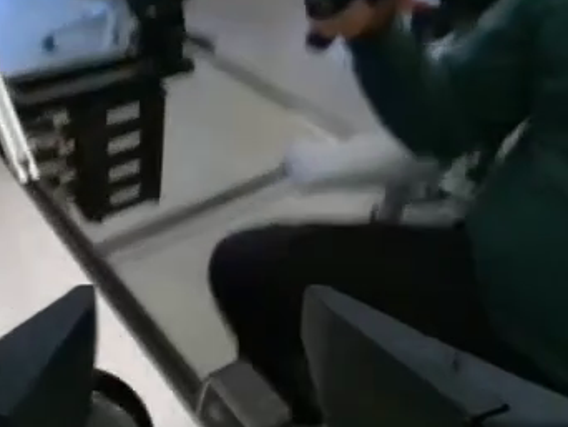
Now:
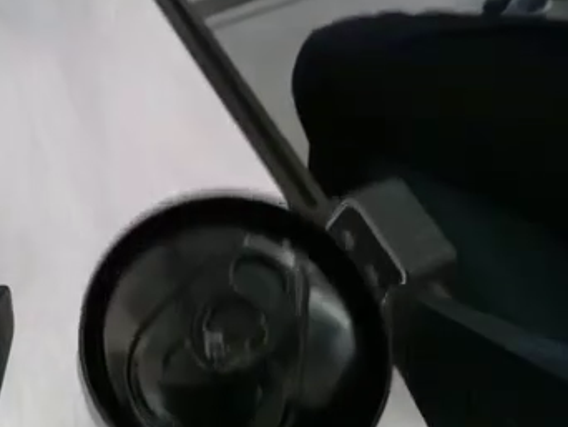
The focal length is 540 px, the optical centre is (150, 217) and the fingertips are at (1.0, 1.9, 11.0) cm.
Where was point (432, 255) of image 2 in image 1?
[273, 415]
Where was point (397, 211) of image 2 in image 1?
[243, 384]
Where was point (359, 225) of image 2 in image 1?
[217, 398]
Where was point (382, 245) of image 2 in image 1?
[234, 412]
